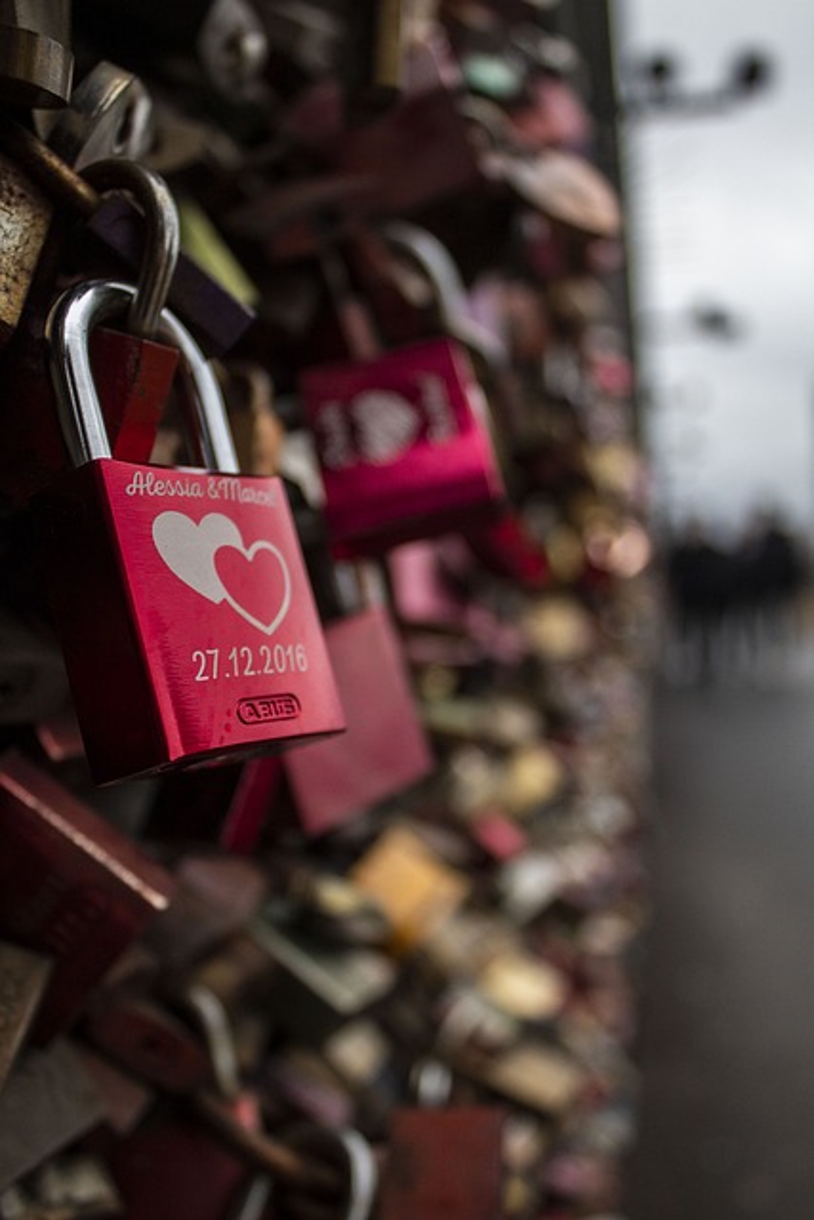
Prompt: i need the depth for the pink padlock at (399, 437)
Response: Estimated at 36.0cm.

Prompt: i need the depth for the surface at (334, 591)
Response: Estimated at 38.3cm.

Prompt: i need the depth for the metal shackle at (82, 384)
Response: Estimated at 27.1cm.

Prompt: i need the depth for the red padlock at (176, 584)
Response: Estimated at 26.0cm.

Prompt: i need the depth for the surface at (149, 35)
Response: Estimated at 38.3cm.

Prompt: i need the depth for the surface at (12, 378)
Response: Estimated at 28.4cm.

